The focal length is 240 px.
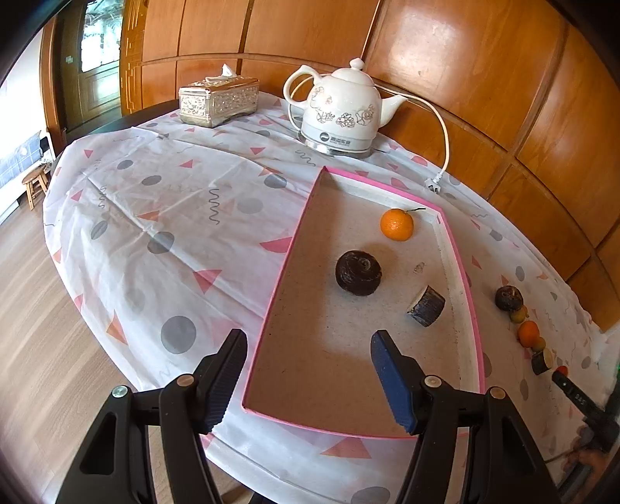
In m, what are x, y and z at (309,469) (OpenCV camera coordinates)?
(0.001, 0.138, 0.123)

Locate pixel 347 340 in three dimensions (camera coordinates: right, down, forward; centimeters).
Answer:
(3.1, 5.6, 18.2)

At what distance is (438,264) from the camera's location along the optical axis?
26.6cm

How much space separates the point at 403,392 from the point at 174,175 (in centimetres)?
35.8

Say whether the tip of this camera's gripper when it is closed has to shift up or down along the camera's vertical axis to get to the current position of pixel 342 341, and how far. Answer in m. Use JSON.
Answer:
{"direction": "down", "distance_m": 0.022}

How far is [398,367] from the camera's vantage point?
3.28 inches

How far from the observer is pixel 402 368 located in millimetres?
82

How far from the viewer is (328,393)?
0.153m

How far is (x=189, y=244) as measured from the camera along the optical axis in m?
0.211

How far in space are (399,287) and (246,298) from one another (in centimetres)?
14.8

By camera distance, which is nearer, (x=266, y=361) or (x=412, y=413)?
(x=412, y=413)

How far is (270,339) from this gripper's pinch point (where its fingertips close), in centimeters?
5.1

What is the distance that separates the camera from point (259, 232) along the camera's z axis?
241 mm

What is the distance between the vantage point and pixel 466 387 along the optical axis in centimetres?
16.0

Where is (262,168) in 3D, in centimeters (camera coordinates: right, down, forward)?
(-6.4, -14.4, 31.1)

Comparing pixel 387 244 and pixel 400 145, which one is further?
pixel 400 145

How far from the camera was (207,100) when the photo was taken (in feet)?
1.183

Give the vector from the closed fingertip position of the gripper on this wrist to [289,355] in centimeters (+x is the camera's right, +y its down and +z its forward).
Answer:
(-1.3, 2.7, 3.6)

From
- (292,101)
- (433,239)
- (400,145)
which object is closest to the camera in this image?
(433,239)

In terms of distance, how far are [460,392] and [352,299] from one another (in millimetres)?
143

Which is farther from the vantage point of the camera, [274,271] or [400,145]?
[400,145]

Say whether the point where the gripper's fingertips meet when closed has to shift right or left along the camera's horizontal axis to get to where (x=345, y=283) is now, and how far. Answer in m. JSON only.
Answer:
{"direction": "right", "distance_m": 0.031}

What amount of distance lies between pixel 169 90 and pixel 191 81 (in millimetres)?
182

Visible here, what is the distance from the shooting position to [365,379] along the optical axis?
0.164 m

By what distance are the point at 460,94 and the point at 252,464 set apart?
0.643 meters

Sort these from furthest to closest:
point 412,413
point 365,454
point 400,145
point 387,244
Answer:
1. point 400,145
2. point 387,244
3. point 365,454
4. point 412,413

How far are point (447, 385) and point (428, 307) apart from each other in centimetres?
13.1
